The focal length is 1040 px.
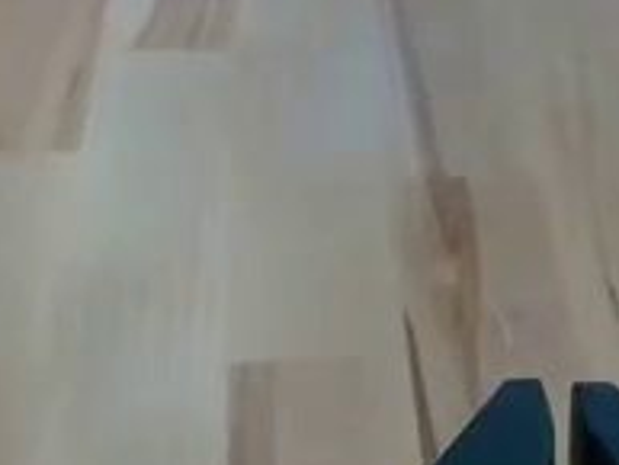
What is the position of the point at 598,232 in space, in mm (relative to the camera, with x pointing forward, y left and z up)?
(287, -81, 0)

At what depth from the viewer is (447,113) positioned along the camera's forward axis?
32.5 cm

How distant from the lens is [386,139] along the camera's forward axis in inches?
12.47

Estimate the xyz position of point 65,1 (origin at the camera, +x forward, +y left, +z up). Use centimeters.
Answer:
(37.0, 7.9, 7.7)

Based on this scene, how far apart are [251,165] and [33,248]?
63mm

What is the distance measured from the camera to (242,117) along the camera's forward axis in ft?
1.068

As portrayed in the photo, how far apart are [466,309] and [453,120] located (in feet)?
0.249

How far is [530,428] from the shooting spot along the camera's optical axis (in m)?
0.091

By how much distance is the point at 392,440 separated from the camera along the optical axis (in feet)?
0.795

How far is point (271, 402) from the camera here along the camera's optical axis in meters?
0.252

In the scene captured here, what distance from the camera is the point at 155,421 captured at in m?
0.249

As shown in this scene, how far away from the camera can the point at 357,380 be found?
25.5 cm

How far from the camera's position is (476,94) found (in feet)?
1.086

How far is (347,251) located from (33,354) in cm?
8.2

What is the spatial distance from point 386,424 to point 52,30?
186 millimetres

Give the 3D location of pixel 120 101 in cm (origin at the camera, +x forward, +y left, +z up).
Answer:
(33.2, 5.5, 3.9)
